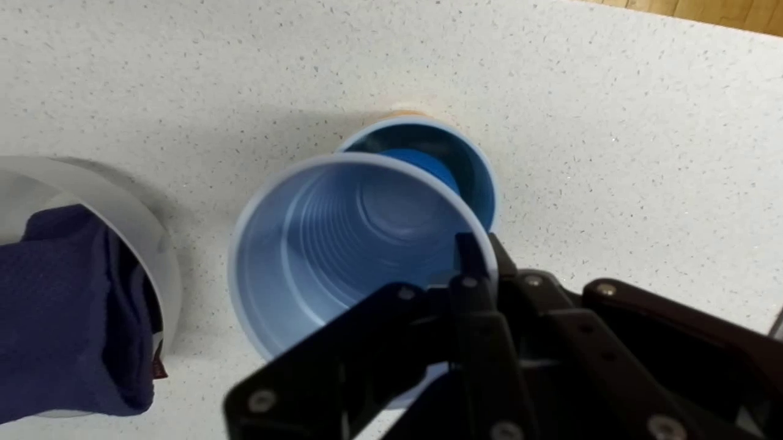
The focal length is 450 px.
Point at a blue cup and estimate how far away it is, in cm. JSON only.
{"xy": [349, 227], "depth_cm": 23.5}
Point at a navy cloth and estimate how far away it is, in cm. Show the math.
Position in the image: (74, 315)
Opposite edges: (73, 205), (76, 409)
Size in pixels = √((76 - 73)² + (409 - 205)²) = 204 px
Actual size ≈ 15.3 cm
Distance from the camera = focal length × actual size / size in pixels = 450 × 15.3 / 204 = 33.8 cm
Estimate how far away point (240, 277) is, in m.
0.169
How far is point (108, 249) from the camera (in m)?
0.328
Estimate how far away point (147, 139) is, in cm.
34.8
